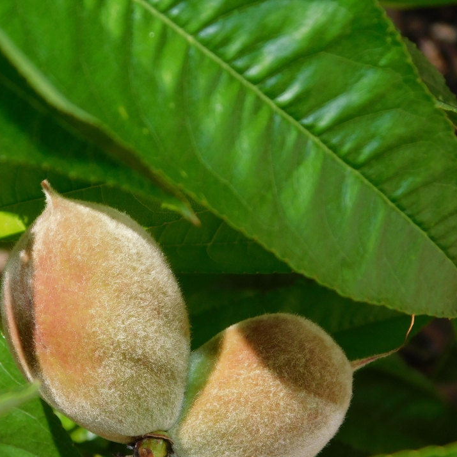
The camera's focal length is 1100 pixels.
> The unripe peach at (97, 318): how wide?
A: 5.5cm
B: 2.5cm
C: 11.7cm
D: 1.2cm
B
> Longest visible extent of the unripe peach at (97, 318)?
A: 1.2cm
B: 7.0cm
C: 3.9cm
D: 2.1cm
C
